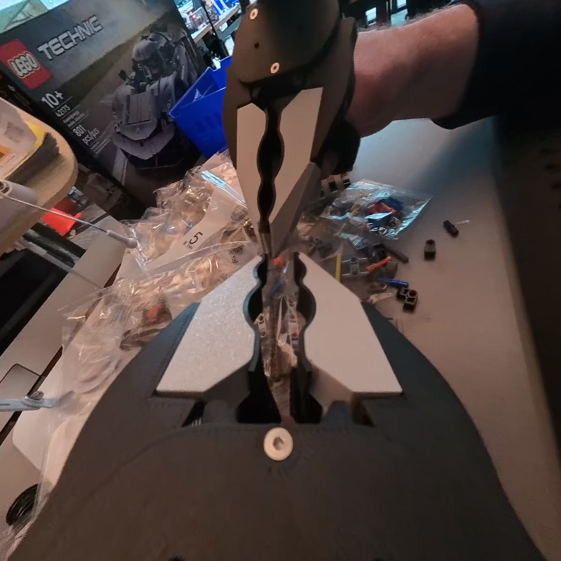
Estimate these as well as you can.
pixel (215, 13) vs the bench seen at (455, 170) farther - pixel (215, 13)
the small bag seen at (279, 303) camera range - 22.0 centimetres
pixel (513, 228) camera depth - 18.7 centimetres
